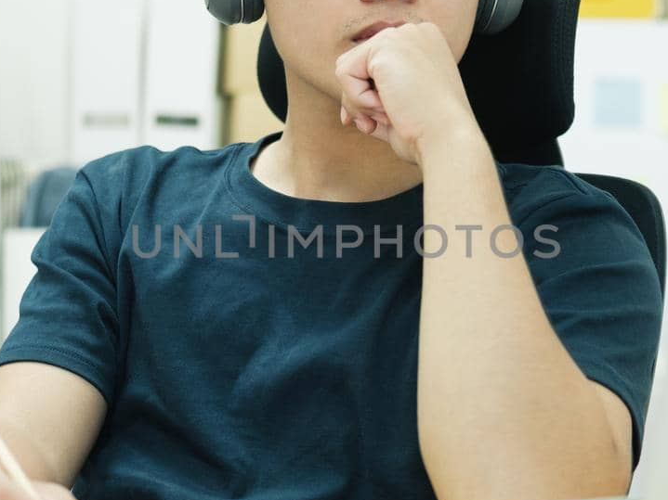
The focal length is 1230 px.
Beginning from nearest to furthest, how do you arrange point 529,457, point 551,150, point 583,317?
point 529,457 → point 583,317 → point 551,150

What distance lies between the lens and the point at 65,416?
98 centimetres

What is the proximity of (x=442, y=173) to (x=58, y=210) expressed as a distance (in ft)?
1.29

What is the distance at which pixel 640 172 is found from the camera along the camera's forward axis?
2.29 metres

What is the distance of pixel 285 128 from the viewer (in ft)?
3.85

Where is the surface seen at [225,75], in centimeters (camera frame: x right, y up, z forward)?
(-20, 32, 226)

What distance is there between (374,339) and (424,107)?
20cm

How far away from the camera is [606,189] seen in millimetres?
1171

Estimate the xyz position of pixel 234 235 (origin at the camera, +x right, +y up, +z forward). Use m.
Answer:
(-0.09, 0.01, 1.07)

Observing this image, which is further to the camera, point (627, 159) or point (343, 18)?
point (627, 159)

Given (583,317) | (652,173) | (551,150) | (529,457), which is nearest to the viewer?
(529,457)

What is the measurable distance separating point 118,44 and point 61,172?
11.4 inches

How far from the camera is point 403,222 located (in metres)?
1.06

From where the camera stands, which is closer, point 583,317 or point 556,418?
point 556,418

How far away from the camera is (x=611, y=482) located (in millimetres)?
826

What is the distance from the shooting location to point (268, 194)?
3.55ft

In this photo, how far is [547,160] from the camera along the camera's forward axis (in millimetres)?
1146

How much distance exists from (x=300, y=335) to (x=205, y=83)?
1.25 meters

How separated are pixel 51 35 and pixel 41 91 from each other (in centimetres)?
11

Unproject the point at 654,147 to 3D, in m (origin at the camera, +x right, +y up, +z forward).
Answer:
(0.60, 0.19, 2.28)

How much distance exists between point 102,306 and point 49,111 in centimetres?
151

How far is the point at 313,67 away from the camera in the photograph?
1.05 m

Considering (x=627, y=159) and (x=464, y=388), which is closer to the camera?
(x=464, y=388)
